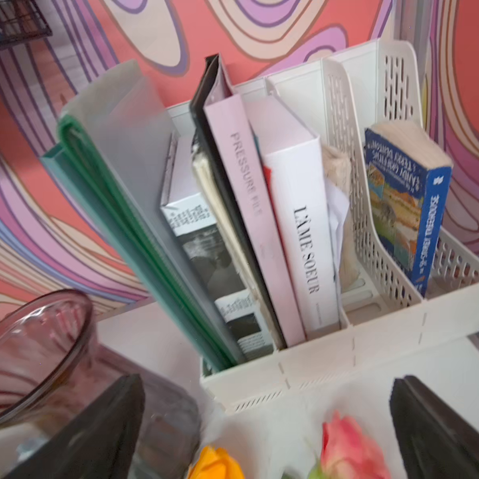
> how far in front of the tool tip is the pink rose, along the approach
In cm, please. Return JSON.
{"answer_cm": 7}
> camera view, up or down, to get the fingers pointed at the pink rose
Return JSON.
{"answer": "down"}
> Which way is the pink rose from the fingertips, left or right, and how far in cm? Return JSON. Positive means right.
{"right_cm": 7}
